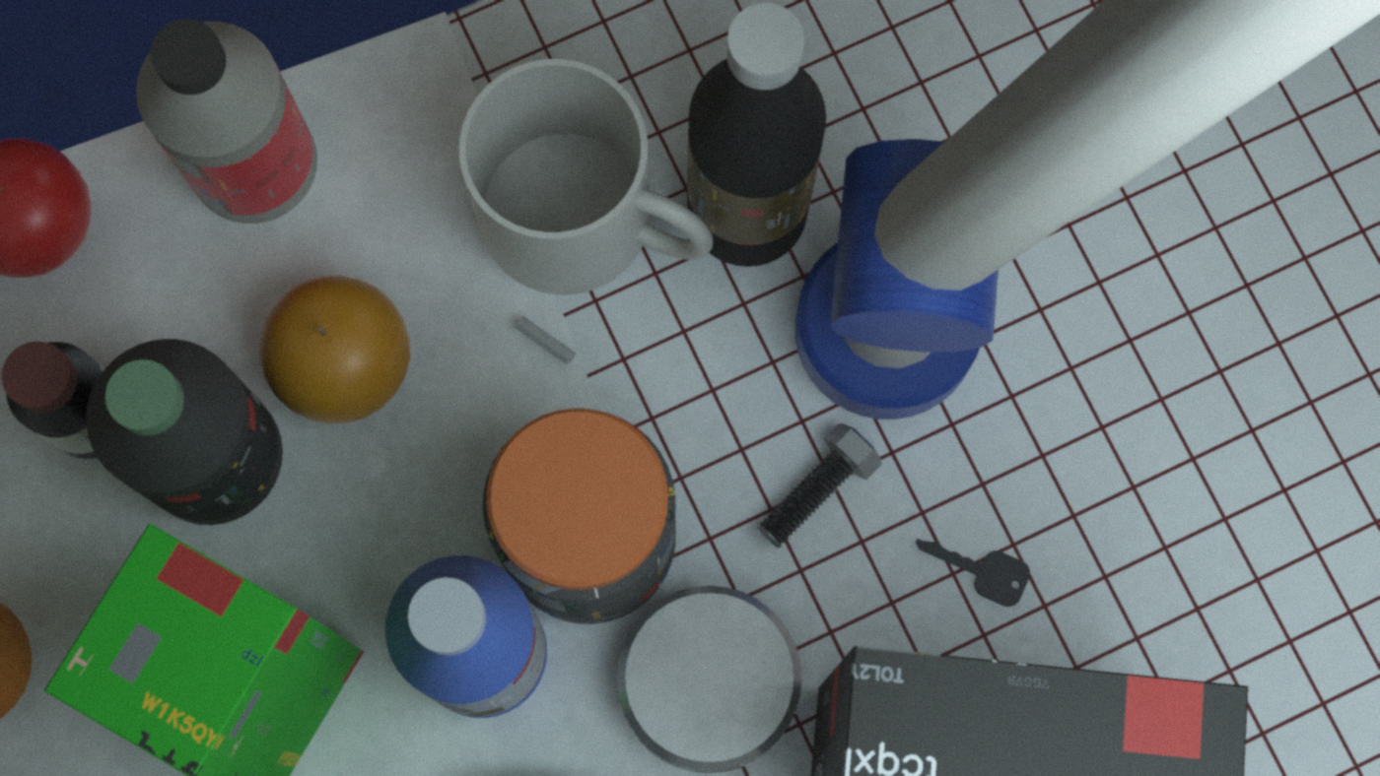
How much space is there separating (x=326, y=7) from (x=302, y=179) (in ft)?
3.297

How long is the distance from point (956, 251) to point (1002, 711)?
175 mm

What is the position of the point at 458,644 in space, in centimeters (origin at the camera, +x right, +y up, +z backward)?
(-9.2, -10.2, -87.1)

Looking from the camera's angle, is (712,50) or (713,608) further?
(712,50)

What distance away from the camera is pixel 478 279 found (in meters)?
1.074

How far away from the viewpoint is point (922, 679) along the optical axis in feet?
2.697

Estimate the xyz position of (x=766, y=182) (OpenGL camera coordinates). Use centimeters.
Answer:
(3.3, 8.9, -94.3)

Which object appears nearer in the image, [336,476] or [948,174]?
[948,174]

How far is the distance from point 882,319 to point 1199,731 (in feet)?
0.684

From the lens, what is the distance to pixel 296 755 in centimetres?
101.1

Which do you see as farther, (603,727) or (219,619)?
(603,727)

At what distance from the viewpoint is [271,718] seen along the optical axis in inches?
36.04

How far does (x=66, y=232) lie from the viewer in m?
1.033

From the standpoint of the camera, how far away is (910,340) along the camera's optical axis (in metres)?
0.928

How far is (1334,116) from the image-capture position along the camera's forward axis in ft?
3.594

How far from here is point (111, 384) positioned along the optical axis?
36.12 inches

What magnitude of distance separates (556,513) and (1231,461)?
1.141 ft

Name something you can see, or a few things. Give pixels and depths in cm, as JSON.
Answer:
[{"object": "key", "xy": [987, 572], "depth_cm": 104.3}]
